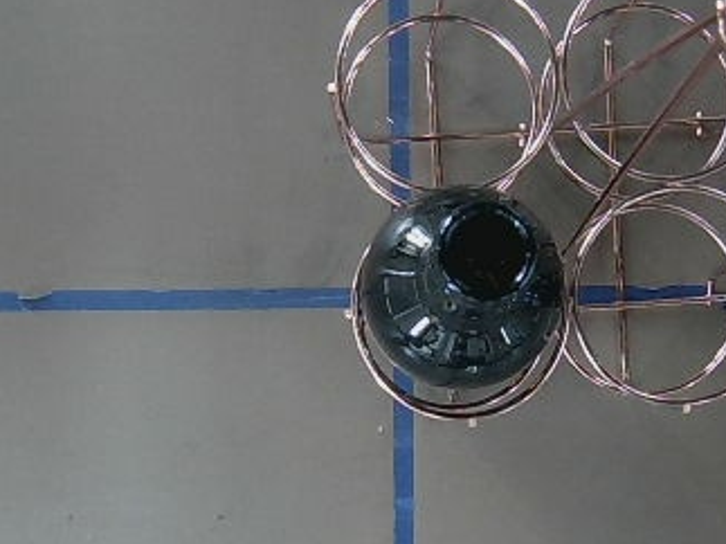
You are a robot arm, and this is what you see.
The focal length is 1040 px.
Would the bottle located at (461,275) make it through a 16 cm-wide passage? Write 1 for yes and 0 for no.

1

